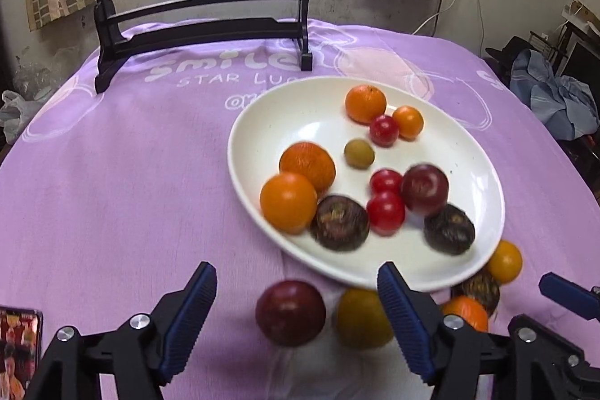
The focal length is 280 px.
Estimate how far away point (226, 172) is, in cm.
24.3
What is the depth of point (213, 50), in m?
0.41
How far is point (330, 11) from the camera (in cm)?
89.6
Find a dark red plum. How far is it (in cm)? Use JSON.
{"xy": [424, 188], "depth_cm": 17.9}
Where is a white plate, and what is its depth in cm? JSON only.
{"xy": [255, 135], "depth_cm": 24.7}
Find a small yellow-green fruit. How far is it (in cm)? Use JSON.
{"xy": [358, 154], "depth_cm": 23.9}
